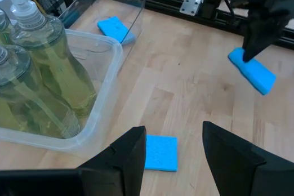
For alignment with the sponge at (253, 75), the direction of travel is right.
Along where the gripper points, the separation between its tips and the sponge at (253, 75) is 0.247 m.
